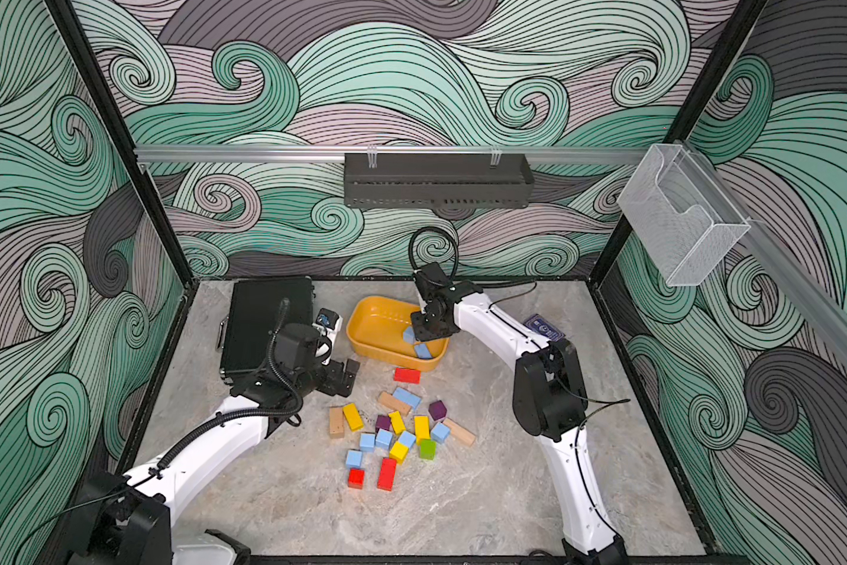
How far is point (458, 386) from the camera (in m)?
1.02
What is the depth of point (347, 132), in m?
0.97
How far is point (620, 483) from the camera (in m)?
0.87
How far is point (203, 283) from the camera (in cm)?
124.2
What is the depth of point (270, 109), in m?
0.92
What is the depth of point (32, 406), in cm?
71.9
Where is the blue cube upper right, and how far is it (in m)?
(440, 432), 0.916 m
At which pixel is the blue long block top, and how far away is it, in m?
(407, 396), 0.983 m
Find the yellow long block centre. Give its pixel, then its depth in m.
(422, 427), 0.933 m
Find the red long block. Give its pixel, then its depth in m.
(386, 473), 0.874 m
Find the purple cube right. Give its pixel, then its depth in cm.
(437, 410), 95.1 cm
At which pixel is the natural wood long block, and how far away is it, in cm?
(460, 432), 92.7 cm
